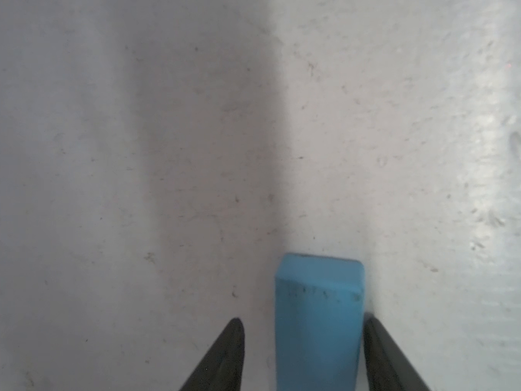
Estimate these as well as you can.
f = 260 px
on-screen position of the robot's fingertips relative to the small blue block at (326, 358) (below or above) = above
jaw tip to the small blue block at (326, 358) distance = 21 millimeters
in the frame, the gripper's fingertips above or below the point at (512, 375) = above
